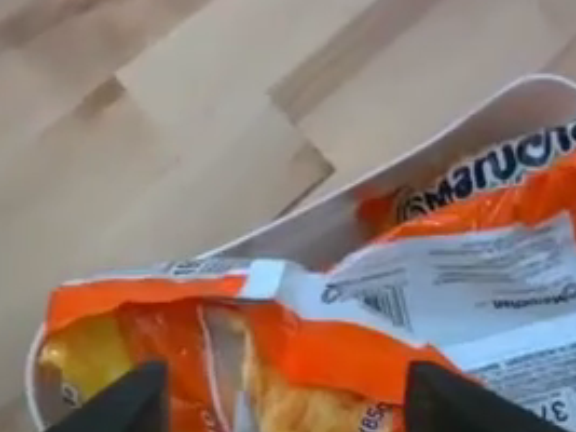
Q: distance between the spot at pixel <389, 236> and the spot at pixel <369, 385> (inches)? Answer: Estimated: 3.0 in.
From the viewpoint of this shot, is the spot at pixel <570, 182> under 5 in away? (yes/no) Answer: no
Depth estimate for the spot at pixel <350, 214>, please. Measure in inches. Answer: Looks like 11.0 in.
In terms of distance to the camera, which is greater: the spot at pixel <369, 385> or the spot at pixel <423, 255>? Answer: The spot at pixel <423, 255> is more distant.
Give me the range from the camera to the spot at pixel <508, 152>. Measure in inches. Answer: Depth: 9.0 in.
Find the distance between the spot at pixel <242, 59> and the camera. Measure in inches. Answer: Somewhere near 11.6 in.
